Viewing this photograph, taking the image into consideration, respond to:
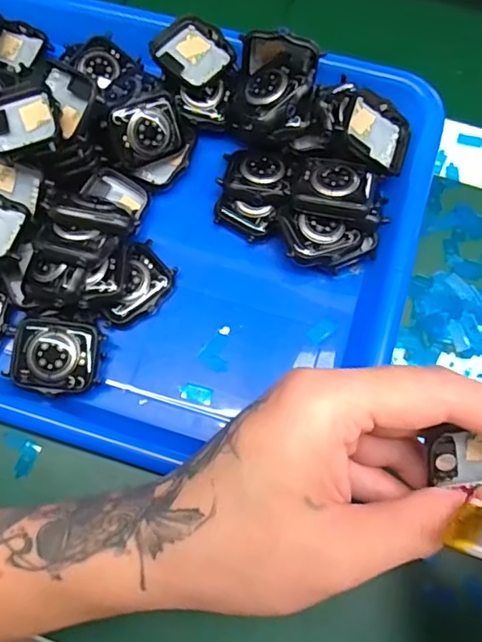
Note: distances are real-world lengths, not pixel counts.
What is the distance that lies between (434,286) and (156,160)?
173 mm

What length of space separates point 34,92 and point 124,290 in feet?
0.395

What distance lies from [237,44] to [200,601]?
27.7cm

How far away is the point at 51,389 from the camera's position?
0.877ft

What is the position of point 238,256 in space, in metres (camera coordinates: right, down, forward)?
(-0.002, -0.037, 0.303)

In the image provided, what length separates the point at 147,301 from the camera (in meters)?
0.287

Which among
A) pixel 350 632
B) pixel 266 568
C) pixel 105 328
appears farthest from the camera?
pixel 105 328

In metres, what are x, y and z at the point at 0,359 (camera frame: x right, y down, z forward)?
(-0.128, 0.020, 0.284)

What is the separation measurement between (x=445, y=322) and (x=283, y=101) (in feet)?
0.487

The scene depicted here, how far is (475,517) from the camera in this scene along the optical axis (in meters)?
0.176

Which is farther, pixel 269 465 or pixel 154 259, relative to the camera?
pixel 154 259

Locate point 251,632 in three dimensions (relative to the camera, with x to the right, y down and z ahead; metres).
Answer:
(0.005, 0.146, 0.254)

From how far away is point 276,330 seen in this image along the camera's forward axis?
28.9 cm

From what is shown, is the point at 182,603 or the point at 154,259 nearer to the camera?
the point at 182,603

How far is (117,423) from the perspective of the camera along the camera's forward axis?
0.278 m

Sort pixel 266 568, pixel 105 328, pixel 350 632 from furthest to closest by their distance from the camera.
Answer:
pixel 105 328 → pixel 350 632 → pixel 266 568

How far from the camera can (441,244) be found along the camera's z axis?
12.09 inches

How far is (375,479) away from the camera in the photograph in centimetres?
21.7

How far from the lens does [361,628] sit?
25.5cm

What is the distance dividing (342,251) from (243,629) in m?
0.192

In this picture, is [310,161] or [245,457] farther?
[310,161]

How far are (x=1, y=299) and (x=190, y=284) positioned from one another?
0.334 feet

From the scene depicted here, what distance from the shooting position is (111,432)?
277mm
